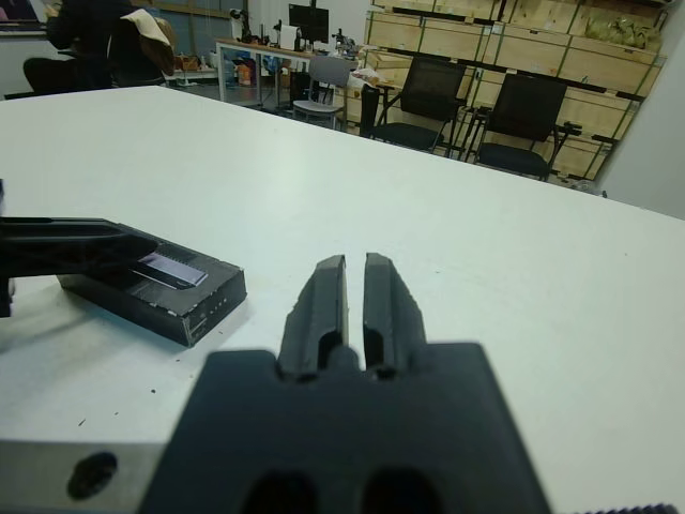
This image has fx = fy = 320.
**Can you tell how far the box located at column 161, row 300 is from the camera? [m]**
0.182

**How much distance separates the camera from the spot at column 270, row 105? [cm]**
347.9

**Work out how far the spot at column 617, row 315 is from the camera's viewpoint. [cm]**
27.4

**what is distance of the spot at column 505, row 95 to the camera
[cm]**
203.7

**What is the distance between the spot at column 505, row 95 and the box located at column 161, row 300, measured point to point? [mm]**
2448

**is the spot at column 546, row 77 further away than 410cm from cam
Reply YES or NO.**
NO

